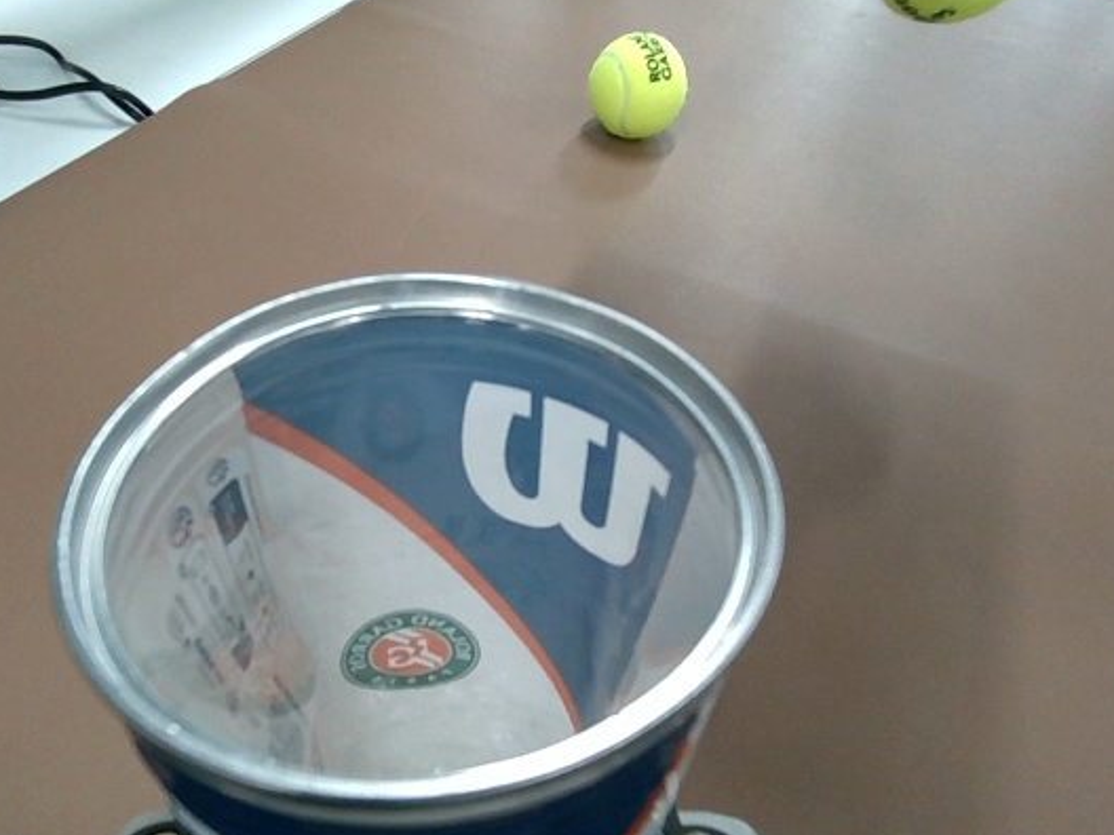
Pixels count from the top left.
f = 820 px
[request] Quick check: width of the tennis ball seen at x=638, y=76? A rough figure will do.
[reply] The width of the tennis ball seen at x=638, y=76 is 7 centimetres.
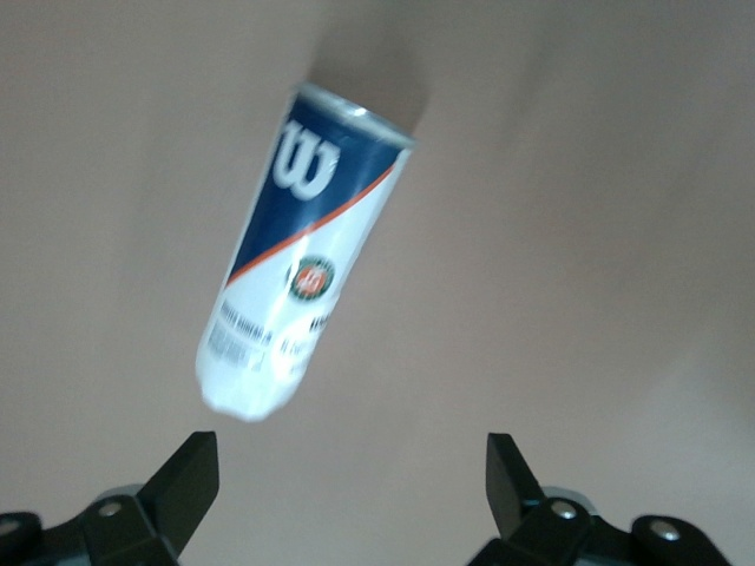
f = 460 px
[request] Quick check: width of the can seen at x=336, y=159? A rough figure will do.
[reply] The width of the can seen at x=336, y=159 is 7 centimetres.
